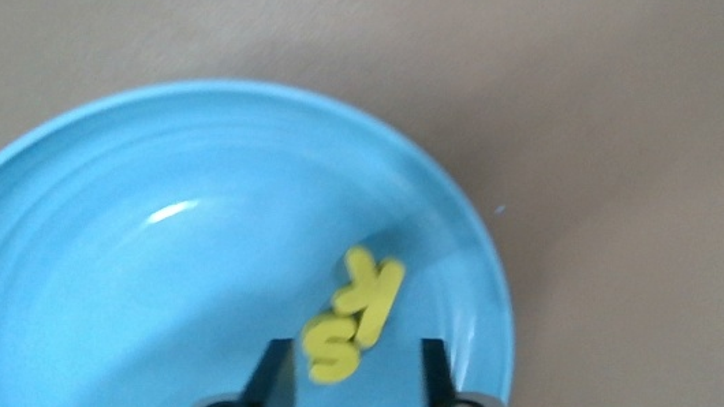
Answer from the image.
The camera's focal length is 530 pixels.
(1) Looking at this frame, how far are the fingertips from the blue plate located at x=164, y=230? Answer in centimetres. Round it.
Solution: The straight-line distance between the gripper tips and the blue plate is 8 cm.
